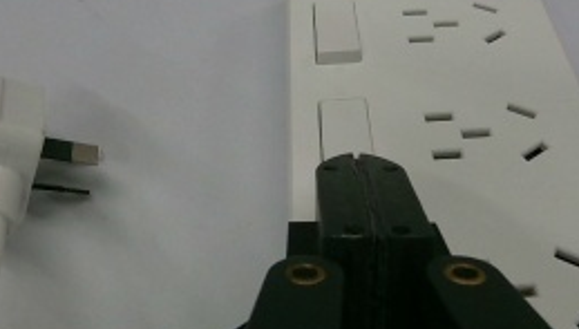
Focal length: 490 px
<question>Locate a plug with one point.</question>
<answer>column 10, row 130</answer>
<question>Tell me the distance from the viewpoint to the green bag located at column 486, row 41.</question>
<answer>Not in view.</answer>
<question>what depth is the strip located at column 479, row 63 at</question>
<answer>0.143 m.</answer>
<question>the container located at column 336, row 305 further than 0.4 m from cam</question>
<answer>Not in view.</answer>
